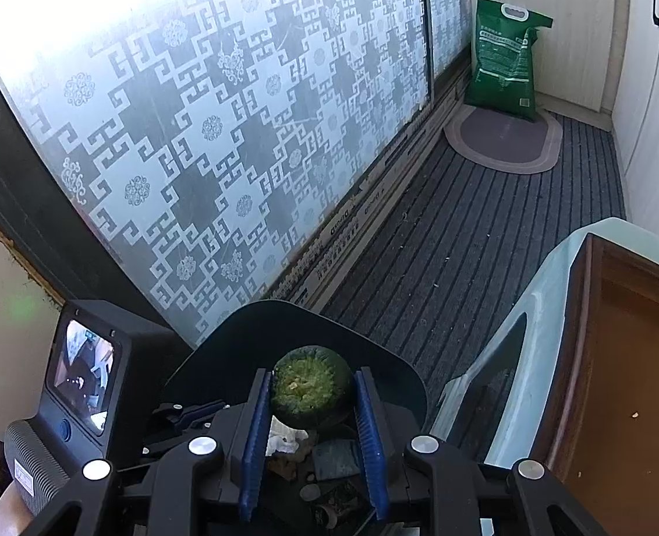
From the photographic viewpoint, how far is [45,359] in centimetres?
21.6

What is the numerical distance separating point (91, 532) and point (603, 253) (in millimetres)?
209

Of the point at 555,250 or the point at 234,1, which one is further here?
the point at 234,1

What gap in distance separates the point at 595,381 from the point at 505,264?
24.83 inches

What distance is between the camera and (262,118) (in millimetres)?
415

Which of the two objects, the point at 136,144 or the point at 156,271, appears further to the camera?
the point at 156,271

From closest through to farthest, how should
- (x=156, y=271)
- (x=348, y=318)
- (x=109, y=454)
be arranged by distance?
(x=109, y=454), (x=156, y=271), (x=348, y=318)

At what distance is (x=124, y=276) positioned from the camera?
1.025ft

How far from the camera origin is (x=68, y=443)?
0.417ft

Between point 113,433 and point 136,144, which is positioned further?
point 136,144

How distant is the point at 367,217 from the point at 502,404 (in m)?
0.45

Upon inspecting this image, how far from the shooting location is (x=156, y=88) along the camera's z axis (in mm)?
276

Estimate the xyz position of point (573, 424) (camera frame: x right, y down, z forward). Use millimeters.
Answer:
(86, 52, 94)

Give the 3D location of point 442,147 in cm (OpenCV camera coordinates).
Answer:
(33.3, -35.8, 97.9)

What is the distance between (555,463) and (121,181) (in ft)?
1.18

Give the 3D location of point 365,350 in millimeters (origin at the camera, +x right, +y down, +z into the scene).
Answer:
(34, 76, 324)

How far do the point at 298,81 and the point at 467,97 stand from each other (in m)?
0.95

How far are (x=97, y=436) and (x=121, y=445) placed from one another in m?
0.01

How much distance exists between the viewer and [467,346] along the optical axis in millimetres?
590

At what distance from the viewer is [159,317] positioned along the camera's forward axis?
37.2 centimetres

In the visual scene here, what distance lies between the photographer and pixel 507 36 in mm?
922

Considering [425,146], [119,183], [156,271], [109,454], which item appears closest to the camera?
[109,454]

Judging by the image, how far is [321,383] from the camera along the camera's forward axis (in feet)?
0.34
